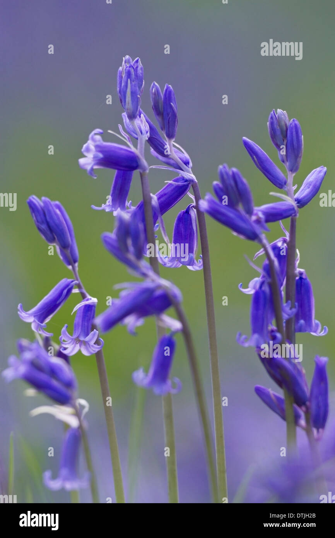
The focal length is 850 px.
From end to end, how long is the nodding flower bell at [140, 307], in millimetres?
25
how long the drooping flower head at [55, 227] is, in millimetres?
27
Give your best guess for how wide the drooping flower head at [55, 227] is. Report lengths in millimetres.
11
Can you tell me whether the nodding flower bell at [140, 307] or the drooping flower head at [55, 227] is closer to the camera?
nodding flower bell
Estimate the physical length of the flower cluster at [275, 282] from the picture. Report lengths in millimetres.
97
